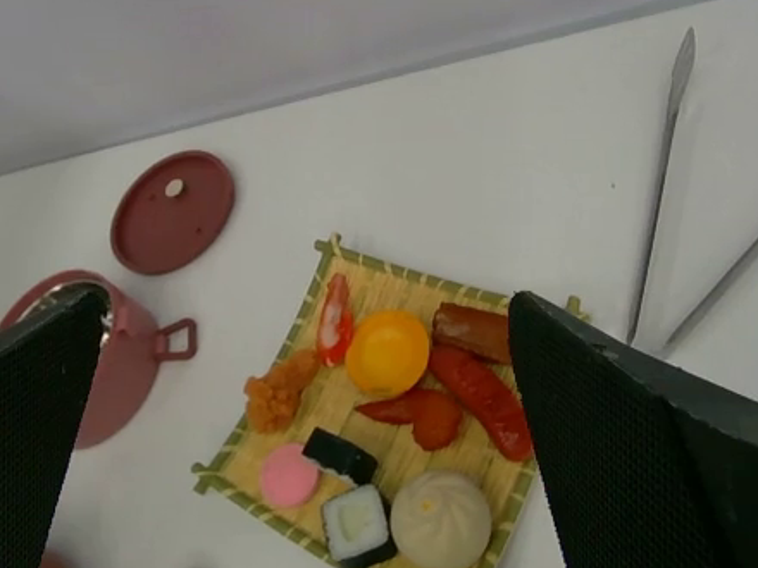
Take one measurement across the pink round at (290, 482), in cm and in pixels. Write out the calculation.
Actual size ≈ 4.1 cm
Endpoints: (271, 455), (303, 501)
Apparent size = √((303 - 271)² + (501 - 455)²) = 56 px
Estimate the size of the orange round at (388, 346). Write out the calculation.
Actual size ≈ 6.0 cm
Endpoints: (388, 312), (388, 396)
Apparent size = 396 - 312 = 84 px
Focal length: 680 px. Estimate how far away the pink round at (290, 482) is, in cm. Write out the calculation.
Distance from the camera = focal length · actual size / apparent size = 680 · 4.1 / 56 = 49.8 cm
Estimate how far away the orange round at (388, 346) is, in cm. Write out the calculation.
Distance from the camera = focal length · actual size / apparent size = 680 · 6.0 / 84 = 48.6 cm
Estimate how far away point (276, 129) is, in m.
0.708
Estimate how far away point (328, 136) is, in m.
0.670
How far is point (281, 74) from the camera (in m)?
0.717
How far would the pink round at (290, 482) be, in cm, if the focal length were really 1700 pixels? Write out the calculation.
Distance from the camera = focal length · actual size / apparent size = 1700 · 4.1 / 56 = 124.5 cm
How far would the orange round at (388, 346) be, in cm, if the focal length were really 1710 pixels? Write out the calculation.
Distance from the camera = focal length · actual size / apparent size = 1710 · 6.0 / 84 = 122.1 cm
